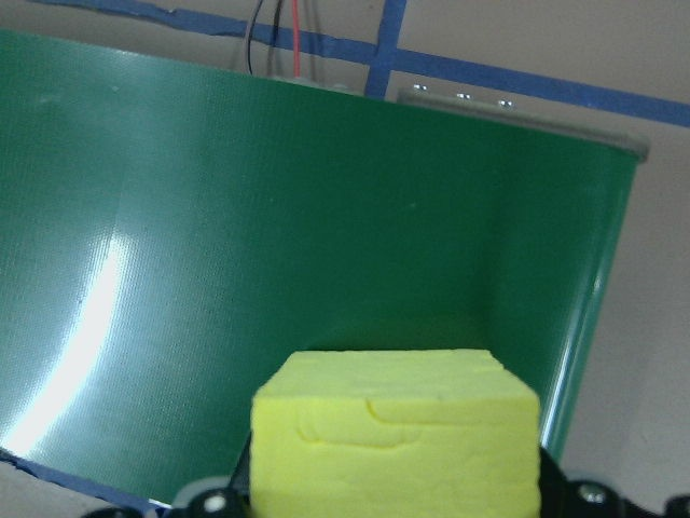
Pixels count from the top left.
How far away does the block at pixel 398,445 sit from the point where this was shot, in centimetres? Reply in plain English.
From where the picture was taken, the block at pixel 398,445 is about 11.3 centimetres away.
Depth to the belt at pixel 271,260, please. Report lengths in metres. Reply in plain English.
Measured from the camera, the belt at pixel 271,260 is 0.167 metres away.
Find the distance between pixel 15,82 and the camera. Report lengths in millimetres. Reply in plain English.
In camera coordinates, pixel 15,82 has a depth of 176 millimetres.
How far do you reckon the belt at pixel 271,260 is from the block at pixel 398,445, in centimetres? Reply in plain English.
The actual distance between the belt at pixel 271,260 and the block at pixel 398,445 is close to 7.8 centimetres.
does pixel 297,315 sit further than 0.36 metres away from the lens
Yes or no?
no
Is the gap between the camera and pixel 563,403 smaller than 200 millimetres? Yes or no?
yes
